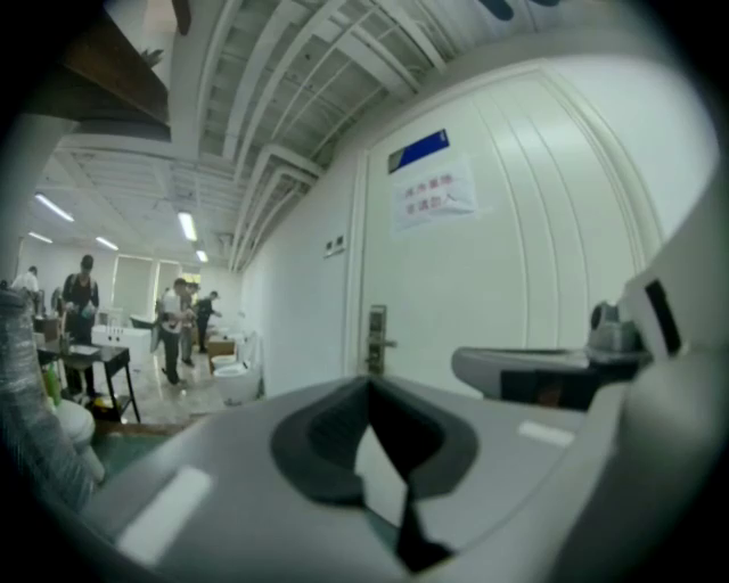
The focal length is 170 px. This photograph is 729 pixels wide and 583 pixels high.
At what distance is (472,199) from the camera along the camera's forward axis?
0.428 metres

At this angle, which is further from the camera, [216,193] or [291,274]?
[216,193]

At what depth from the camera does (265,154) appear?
0.974 meters

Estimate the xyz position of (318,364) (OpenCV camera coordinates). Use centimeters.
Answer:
(-28.6, 45.6, 98.7)

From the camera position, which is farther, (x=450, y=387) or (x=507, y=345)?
(x=450, y=387)

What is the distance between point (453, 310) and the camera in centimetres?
45.3

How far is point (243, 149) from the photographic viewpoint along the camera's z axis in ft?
3.021

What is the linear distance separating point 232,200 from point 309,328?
2388 millimetres

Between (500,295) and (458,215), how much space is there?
264 mm

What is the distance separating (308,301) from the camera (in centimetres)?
116.2

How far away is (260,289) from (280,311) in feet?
4.349

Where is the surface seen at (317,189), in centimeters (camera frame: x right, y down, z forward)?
(-39.9, -85.4, 128.6)

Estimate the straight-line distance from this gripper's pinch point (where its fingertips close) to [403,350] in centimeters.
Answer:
48.8

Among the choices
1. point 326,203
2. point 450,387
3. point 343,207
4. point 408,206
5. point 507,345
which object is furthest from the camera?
point 326,203

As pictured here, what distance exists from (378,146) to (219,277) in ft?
21.000

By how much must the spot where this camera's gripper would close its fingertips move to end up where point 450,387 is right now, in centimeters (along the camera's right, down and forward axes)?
(24.1, 22.8, 31.9)

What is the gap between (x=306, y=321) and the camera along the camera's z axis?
1.148m

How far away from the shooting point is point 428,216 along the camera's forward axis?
529 millimetres

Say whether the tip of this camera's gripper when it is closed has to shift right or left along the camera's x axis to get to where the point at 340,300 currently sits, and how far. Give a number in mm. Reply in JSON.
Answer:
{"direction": "left", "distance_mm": 136}

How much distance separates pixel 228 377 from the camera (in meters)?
1.816

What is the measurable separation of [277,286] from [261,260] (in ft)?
4.582

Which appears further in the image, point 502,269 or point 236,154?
point 236,154

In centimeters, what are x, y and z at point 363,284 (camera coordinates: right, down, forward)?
(-0.4, -3.0, 72.9)

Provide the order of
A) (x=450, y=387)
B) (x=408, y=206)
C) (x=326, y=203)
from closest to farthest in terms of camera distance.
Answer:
(x=450, y=387)
(x=408, y=206)
(x=326, y=203)

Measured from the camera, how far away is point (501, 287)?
1.204ft

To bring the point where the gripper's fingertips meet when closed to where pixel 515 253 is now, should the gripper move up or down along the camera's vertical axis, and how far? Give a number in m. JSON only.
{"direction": "up", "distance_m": 0.149}

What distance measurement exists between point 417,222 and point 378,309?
0.346 meters
